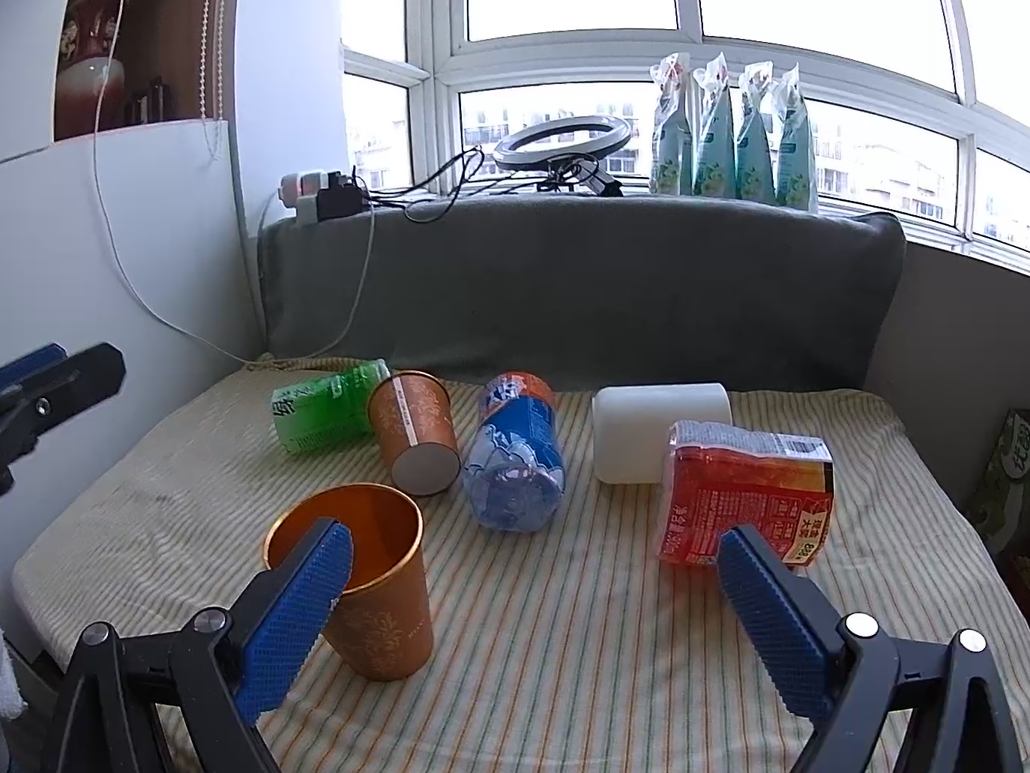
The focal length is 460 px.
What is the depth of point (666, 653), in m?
0.21
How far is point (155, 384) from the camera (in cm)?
49.2
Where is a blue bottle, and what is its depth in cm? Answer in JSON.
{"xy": [517, 456], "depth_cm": 28.7}
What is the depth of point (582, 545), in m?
0.30
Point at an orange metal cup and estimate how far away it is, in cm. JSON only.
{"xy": [371, 598], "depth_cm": 16.7}
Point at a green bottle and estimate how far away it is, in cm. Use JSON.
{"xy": [318, 409], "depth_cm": 39.6}
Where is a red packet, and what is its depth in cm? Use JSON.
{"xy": [745, 493], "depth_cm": 22.5}
